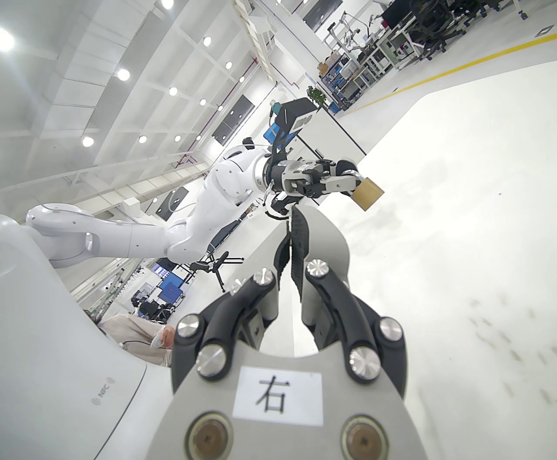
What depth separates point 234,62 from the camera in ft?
17.448

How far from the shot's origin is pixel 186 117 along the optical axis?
5.389 metres

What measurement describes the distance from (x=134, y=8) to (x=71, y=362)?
4.087m

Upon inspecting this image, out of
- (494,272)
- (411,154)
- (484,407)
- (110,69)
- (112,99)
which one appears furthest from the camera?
(112,99)

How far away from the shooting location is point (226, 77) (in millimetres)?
5397

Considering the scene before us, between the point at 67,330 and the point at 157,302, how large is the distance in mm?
5278

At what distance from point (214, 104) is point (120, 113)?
2.942 metres

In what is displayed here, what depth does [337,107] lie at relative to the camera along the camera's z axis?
18.798 ft

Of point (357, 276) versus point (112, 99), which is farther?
point (112, 99)

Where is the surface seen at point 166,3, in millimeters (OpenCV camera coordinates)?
(-1711, -3117, 2637)

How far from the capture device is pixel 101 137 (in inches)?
135.99

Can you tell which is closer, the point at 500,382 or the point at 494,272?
the point at 500,382

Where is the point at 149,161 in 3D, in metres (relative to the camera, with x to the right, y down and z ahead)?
(-3.523, -1.560, 5.246)

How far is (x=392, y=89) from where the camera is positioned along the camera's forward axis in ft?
12.900

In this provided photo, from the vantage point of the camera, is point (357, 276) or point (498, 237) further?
point (357, 276)

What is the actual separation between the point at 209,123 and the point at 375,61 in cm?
461.3

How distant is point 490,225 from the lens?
0.207m

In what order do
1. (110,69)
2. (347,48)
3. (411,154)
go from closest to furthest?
(411,154) < (110,69) < (347,48)

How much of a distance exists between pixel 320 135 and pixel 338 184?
183.5 cm

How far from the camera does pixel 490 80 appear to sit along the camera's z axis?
349mm

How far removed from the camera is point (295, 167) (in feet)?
1.166

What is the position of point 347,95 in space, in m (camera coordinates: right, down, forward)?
(1.681, -3.328, 5.422)

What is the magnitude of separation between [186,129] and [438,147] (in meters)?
6.614
